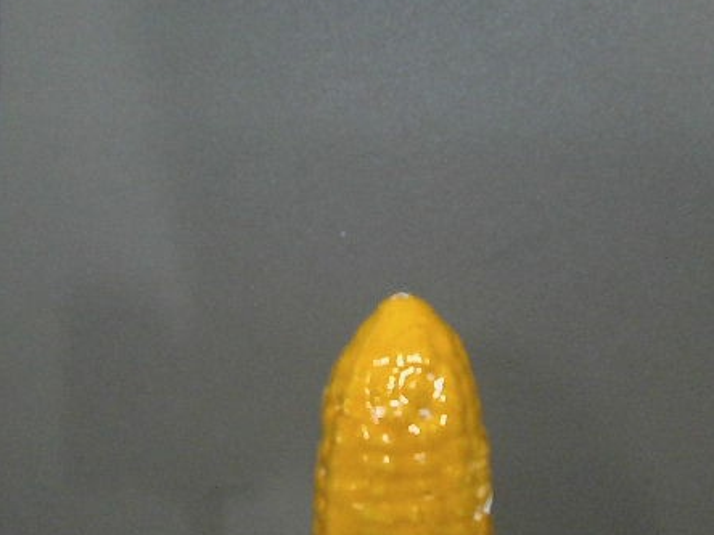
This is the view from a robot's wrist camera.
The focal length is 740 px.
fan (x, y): Can't see any fan.
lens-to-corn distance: 14.2cm.
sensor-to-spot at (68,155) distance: 19.1cm.
